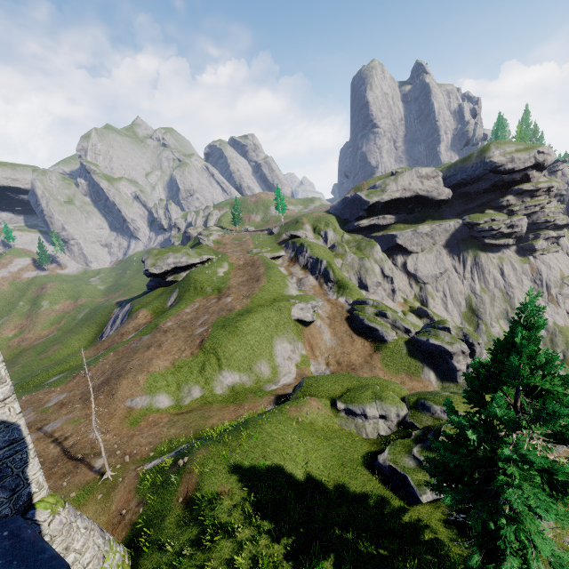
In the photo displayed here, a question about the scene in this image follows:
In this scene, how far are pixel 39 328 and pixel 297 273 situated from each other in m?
63.3

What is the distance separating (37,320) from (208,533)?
78.7m

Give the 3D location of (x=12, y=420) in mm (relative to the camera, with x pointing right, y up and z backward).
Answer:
(-10701, -5324, -11172)

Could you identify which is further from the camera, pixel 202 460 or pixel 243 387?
pixel 243 387

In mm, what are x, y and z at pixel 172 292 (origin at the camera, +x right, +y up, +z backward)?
(-19506, -1311, -49344)

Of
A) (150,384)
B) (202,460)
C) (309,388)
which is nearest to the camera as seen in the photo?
(202,460)

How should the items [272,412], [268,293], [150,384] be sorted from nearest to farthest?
1. [272,412]
2. [150,384]
3. [268,293]

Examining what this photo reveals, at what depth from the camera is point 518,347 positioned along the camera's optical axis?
8734mm

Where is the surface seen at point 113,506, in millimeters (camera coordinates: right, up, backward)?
(-10302, -13352, -17125)

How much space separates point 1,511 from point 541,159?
9079cm

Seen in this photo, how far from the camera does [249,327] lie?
33125 millimetres

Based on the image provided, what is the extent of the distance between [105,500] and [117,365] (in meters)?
16.2

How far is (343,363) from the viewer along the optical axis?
3497 cm

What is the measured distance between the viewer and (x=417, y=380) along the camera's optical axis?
32500mm

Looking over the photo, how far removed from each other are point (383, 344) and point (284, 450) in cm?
2237

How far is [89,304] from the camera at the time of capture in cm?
7325

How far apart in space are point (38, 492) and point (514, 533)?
1768cm

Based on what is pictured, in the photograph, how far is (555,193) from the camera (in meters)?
65.5

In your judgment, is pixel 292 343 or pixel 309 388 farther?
pixel 292 343

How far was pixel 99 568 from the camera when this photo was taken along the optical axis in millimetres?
12461

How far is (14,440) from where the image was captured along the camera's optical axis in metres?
11.2

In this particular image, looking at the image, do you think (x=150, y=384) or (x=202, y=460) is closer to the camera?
(x=202, y=460)

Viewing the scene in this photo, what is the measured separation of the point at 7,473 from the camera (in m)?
11.0
